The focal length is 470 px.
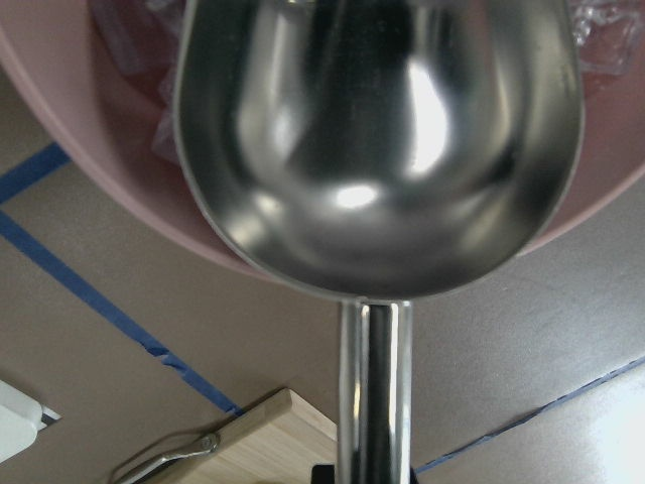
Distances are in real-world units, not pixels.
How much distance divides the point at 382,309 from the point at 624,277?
31.1 cm

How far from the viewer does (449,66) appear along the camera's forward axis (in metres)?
0.119

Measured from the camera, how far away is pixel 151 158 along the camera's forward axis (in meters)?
0.133

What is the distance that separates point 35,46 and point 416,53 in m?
0.090

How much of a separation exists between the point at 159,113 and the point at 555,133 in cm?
11.2

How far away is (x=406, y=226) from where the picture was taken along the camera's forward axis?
114 mm

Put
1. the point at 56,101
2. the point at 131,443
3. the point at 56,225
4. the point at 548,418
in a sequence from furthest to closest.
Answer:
the point at 548,418 → the point at 131,443 → the point at 56,225 → the point at 56,101

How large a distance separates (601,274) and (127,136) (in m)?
0.325

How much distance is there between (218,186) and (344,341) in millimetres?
47

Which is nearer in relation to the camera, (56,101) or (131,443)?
(56,101)

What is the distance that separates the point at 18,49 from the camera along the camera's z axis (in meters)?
0.098

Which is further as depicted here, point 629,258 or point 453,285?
point 629,258

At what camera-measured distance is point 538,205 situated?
0.368 ft

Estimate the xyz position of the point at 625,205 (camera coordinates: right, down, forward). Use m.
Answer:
(0.191, -0.022, 0.295)

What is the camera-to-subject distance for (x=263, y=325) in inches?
11.27

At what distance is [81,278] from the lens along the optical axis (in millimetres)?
240

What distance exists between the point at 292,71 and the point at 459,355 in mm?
284

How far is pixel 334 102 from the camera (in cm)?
11.9

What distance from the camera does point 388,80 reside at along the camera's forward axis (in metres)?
0.120

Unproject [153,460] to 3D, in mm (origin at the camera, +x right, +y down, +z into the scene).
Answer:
(-118, 153, 323)

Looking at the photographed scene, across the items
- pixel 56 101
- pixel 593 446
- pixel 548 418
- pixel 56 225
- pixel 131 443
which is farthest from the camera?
pixel 593 446

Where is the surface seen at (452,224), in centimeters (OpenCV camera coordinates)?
(3.1, -0.4, 11.4)

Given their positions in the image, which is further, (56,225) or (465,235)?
(56,225)
